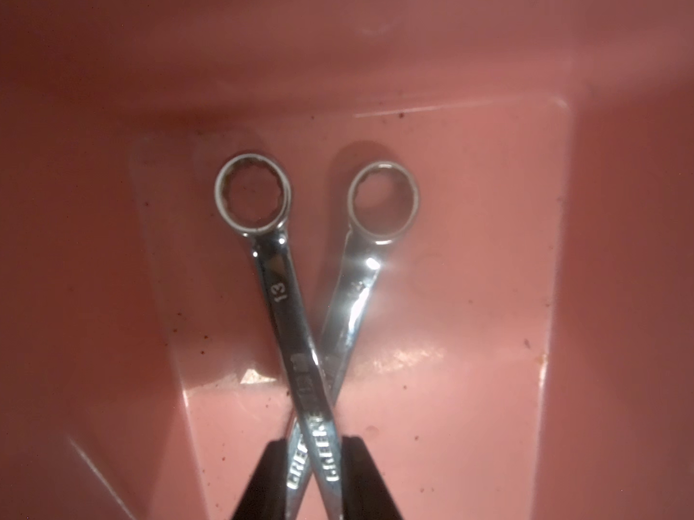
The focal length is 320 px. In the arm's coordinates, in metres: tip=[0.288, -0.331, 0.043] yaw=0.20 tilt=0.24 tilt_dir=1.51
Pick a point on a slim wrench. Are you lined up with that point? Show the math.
Slim wrench: pixel (367, 246)
Spot straight below the gripper: (316, 405)
Error right in the picture ≈ 0.017 m
Error up in the picture ≈ 0.051 m
Picture right, in the arm's axes = (cos(yaw), sin(yaw)) = (cos(0.20), sin(0.20)) = (0.980, 0.199)
Picture up, in the arm's axes = (-sin(yaw), cos(yaw)) = (-0.199, 0.980)
Move = error right · picture right + error up · picture up = 0.017 · (0.980, 0.199) + 0.051 · (-0.199, 0.980) = (0.007, 0.053) m
Target = tip + move = (0.288, -0.331) + (0.007, 0.053) = (0.295, -0.278) m
Length of the move = √(0.007² + 0.053²) = 0.053 m
Lined up (within 0.02 m)? 0.053 ≥ 0.02, so no
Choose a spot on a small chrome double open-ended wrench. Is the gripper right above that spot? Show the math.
Small chrome double open-ended wrench: pixel (312, 385)
Spot straight below the gripper: (316, 405)
Error right in the picture ≈ -0.001 m
Error up in the picture ≈ 0.007 m
Picture right, in the arm's axes = (cos(yaw), sin(yaw)) = (cos(0.20), sin(0.20)) = (0.980, 0.199)
Picture up, in the arm's axes = (-sin(yaw), cos(yaw)) = (-0.199, 0.980)
Move = error right · picture right + error up · picture up = -0.001 · (0.980, 0.199) + 0.007 · (-0.199, 0.980) = (-0.002, 0.007) m
Target = tip + move = (0.288, -0.331) + (-0.002, 0.007) = (0.286, -0.324) m
Length of the move = √((-0.002)² + 0.007²) = 0.007 m
Lined up (within 0.02 m)? 0.007 < 0.02, so yes
